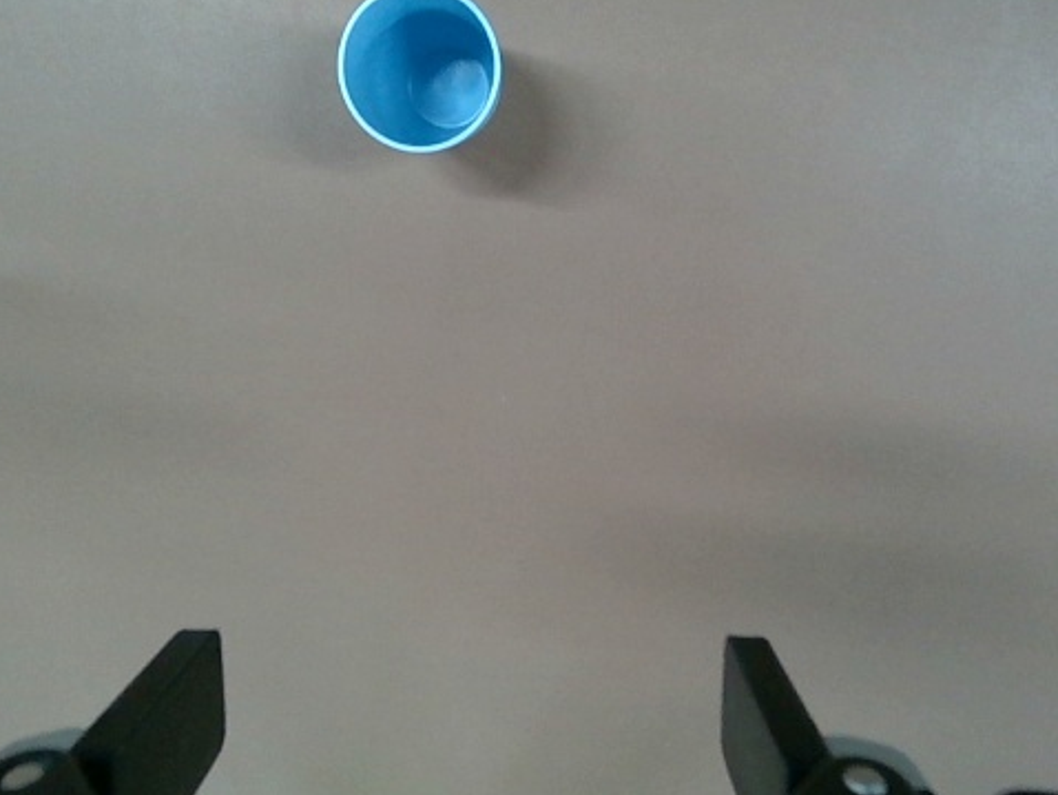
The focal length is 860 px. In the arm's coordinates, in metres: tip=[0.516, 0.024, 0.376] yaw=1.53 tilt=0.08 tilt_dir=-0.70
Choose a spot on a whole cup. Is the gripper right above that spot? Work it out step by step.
Whole cup: pixel (421, 56)
Going straight down, the gripper lands at: (542, 329)
Gap right in the image ~ -0.069 m
Gap up in the image ~ 0.164 m
Image right, in the arm's axes = (cos(yaw), sin(yaw)) = (cos(1.53), sin(1.53)) = (0.041, 0.999)
Image up, in the arm's axes = (-sin(yaw), cos(yaw)) = (-0.999, 0.041)
Move = gap right * image right + gap up * image up = -0.069 * (0.041, 0.999) + 0.164 * (-0.999, 0.041) = (-0.167, -0.062) m
Goal = tip + move = (0.516, 0.024) + (-0.167, -0.062) = (0.349, -0.038) m
Distance to move = sqrt((-0.167)**2 + (-0.062)**2) = 0.178 m
Lined up (within 0.02 m)? 0.178 >= 0.02, so no
